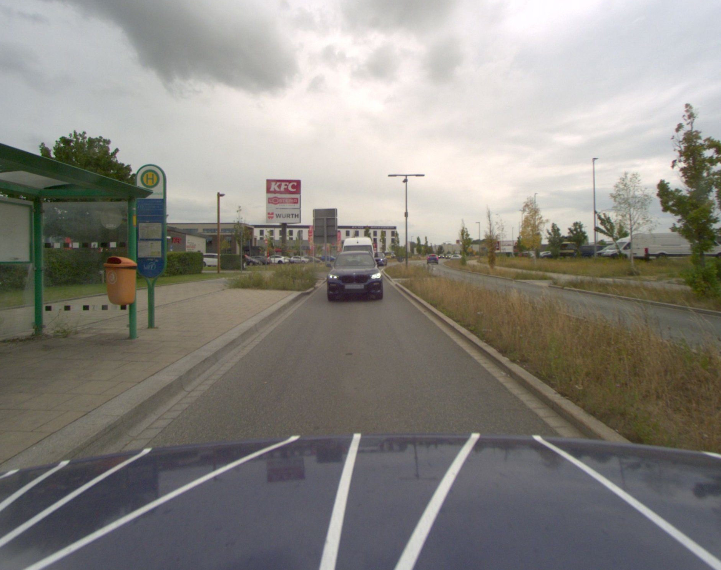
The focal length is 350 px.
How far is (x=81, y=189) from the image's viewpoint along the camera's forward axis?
425cm

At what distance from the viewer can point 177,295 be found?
40.6 ft

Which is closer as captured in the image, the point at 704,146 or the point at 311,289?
the point at 704,146

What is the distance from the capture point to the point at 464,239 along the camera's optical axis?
39024 mm

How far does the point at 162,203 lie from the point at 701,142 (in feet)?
47.6

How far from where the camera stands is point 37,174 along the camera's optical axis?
11.7ft

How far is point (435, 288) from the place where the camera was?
12524 mm

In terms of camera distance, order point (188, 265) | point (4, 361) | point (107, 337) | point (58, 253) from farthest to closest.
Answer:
1. point (188, 265)
2. point (107, 337)
3. point (58, 253)
4. point (4, 361)

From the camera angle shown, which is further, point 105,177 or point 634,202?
point 634,202

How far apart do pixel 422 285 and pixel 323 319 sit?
5.62 m

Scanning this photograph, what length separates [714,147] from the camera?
10.1m

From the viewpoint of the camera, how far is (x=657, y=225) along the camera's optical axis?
2120 cm

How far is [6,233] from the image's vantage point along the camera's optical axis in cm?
503

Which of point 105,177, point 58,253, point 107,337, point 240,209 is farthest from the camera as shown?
point 240,209

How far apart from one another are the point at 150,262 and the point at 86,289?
635 cm

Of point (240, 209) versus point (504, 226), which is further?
point (504, 226)

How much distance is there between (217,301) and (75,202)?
19.8 ft

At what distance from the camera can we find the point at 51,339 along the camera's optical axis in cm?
602

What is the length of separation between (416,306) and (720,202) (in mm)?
9197

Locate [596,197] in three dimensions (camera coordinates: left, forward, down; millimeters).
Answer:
(-24004, 35288, -8879)

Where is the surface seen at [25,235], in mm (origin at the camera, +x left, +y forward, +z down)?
(5181, 5323, -770)

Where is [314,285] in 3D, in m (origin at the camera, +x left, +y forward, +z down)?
(2.11, 15.82, 0.01)

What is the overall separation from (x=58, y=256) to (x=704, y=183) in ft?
53.5
